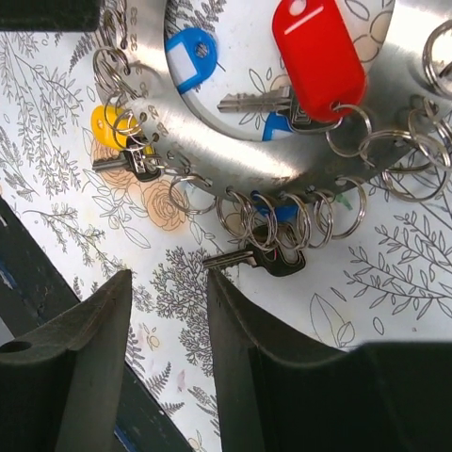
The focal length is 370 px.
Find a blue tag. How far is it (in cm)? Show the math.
Pixel: (183, 46)
Endpoints: (179, 32), (204, 80)
Apparent span = √((204 − 179)² + (80 − 32)²) = 54 px
True span ≈ 2.2 cm
Distance from the camera = focal length × true span / apparent span = 370 × 2.2 / 54 = 15.1 cm
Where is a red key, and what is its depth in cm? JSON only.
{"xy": [325, 70], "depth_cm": 12.5}
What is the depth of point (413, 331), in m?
0.140
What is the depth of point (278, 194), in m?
0.151
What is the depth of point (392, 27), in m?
0.116
